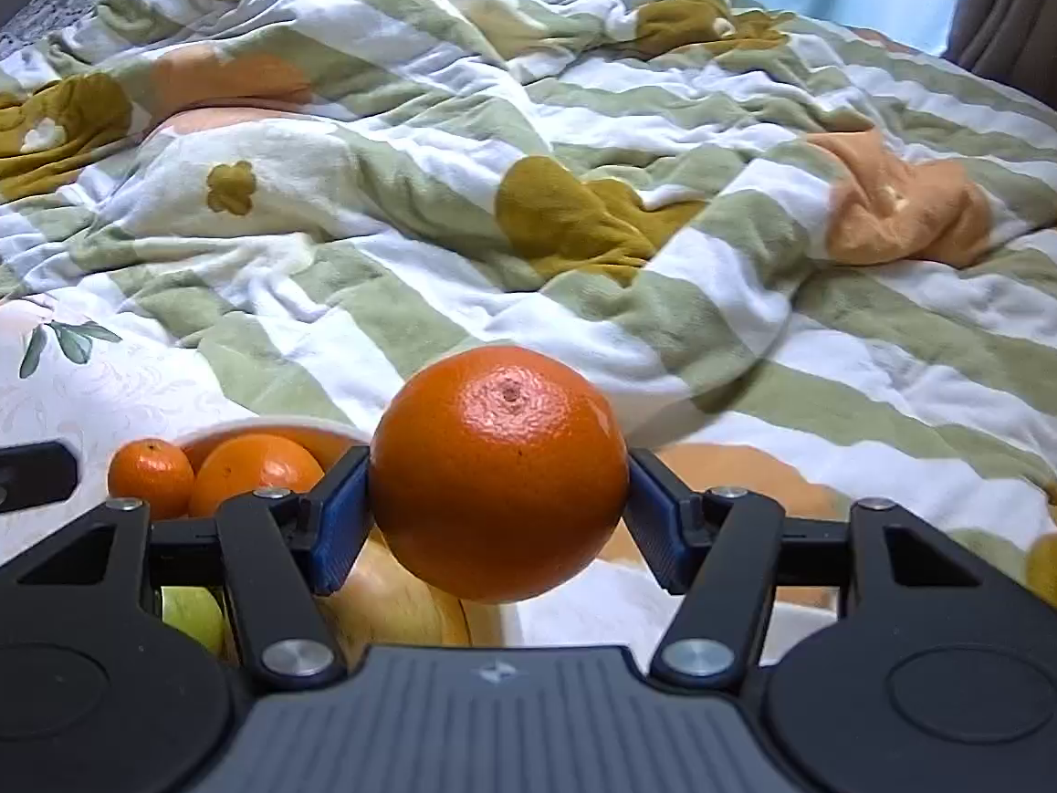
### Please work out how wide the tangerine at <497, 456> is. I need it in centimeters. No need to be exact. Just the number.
5

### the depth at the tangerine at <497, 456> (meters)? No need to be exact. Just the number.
0.11

